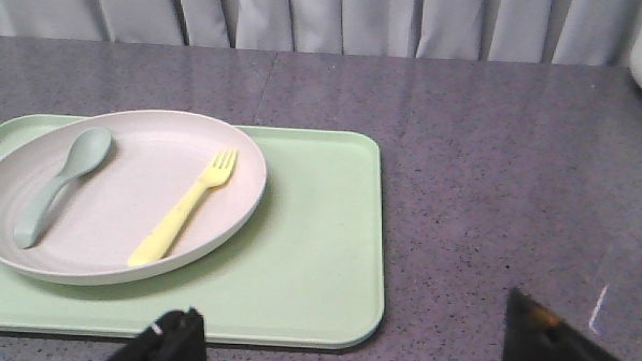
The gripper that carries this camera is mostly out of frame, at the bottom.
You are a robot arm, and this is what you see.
- Please find the distance between the light-green tray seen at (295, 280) and the gripper's fingertips. Give it in m.
- 0.28 meters
- How far is the fork in front of your fingers, counting only the gripper's forward direction (m)?
- 0.26 meters
- How far to go forward till I'm level with the plate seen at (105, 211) (m)?
- 0.31 meters
- How far should the end effector advance along its axis to be level with the spoon (m)?
- 0.38 meters
- How far laterally do the gripper fingers have to travel to be aligned with the plate (m)?
- left: 0.20 meters
- left shift needed to align gripper with the fork? Return a boolean.
- true
